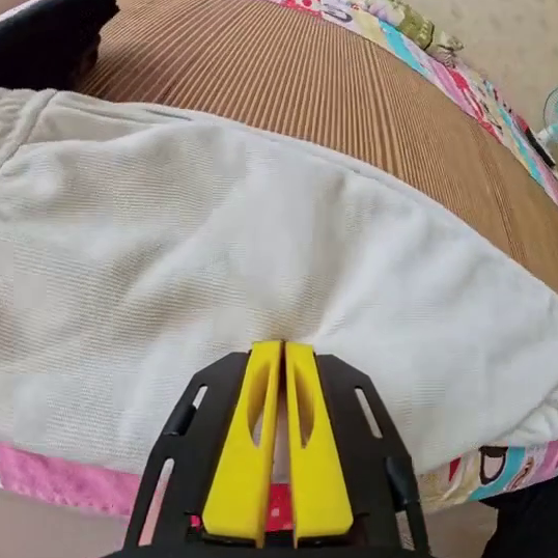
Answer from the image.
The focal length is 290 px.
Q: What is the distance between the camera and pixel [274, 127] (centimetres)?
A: about 36.7 cm
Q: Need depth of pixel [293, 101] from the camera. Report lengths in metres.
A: about 0.409 m
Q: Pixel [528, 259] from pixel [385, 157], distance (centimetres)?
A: about 44.5 cm
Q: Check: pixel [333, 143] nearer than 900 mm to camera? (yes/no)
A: yes
